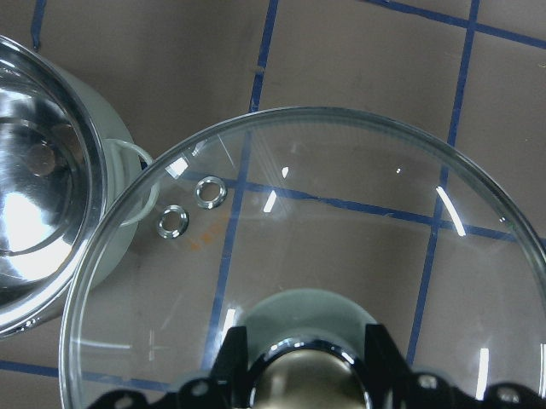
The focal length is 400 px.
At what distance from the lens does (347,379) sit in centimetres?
12.6

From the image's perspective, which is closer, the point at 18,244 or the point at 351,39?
the point at 18,244

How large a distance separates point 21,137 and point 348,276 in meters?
0.368

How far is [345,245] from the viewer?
45.4 centimetres

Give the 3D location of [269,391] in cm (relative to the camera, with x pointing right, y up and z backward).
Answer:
(-0.2, -6.0, -12.7)

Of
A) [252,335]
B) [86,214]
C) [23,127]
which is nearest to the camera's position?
[252,335]

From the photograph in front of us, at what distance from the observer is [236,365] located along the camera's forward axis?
127mm

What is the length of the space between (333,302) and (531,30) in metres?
0.502

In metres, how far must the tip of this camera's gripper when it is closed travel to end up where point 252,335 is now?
0.025

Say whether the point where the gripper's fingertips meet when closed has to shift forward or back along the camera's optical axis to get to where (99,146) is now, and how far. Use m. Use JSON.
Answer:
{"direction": "forward", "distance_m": 0.146}

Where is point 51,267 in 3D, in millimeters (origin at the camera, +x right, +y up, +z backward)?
(-212, -60, -377)

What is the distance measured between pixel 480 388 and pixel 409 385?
17.29 inches

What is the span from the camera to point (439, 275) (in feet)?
1.546

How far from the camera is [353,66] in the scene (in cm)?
45.6

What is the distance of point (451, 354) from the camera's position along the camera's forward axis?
1.541 feet

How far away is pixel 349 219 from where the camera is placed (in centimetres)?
44.6

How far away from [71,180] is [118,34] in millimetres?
170

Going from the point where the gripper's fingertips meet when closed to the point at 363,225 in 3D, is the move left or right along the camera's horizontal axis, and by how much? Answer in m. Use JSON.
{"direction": "right", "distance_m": 0.089}

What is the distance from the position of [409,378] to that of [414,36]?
17.54 inches

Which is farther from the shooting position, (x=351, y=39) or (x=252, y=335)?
(x=351, y=39)

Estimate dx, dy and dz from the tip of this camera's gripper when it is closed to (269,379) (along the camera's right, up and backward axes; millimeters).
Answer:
(-14, 1, 31)

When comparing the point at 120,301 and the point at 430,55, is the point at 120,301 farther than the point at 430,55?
No

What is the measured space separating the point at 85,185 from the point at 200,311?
0.168 meters

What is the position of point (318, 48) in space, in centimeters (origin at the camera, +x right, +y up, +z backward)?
(5.0, 17.7, -45.2)

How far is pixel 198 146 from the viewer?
0.661 feet

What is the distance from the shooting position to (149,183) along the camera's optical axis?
0.202 m

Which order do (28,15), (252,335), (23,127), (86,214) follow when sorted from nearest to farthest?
(252,335) → (86,214) → (23,127) → (28,15)
